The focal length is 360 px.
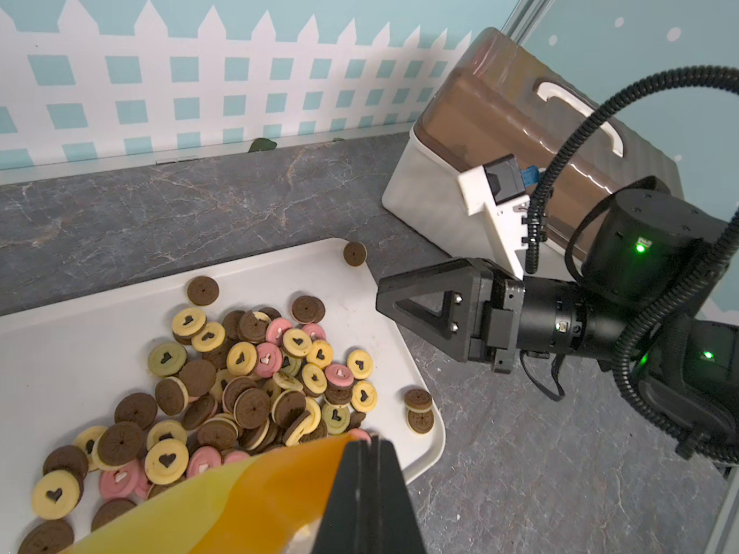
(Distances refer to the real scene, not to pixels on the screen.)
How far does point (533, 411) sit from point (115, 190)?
566 mm

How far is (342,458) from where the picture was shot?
8.8cm

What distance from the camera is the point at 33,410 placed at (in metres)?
0.291

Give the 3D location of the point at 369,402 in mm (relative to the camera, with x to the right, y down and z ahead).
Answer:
(1, 124, 388)

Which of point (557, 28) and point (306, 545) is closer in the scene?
point (306, 545)

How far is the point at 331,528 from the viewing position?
0.068m

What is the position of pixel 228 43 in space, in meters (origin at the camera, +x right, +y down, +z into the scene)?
(-0.165, -0.257, 0.407)

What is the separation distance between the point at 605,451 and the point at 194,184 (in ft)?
2.045

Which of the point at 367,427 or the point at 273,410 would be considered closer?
the point at 273,410

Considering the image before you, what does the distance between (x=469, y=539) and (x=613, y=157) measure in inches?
16.45

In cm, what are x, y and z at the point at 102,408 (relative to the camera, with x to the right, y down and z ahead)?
(-22.7, 10.5, 30.9)

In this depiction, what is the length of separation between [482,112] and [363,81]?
0.258 m

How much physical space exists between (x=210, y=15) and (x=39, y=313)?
1.059 ft

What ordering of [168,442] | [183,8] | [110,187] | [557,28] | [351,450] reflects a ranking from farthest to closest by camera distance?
[557,28] > [110,187] > [183,8] > [168,442] > [351,450]

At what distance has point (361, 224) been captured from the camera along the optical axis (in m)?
0.514

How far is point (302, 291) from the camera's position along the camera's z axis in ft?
1.401

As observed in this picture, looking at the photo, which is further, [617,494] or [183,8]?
[617,494]

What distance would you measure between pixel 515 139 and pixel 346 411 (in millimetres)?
325

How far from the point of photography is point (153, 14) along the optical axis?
1.137 feet

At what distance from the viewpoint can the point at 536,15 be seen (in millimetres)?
596

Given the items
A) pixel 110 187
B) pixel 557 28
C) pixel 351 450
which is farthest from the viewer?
pixel 557 28

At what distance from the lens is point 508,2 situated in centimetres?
58.8

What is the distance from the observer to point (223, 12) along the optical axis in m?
0.379
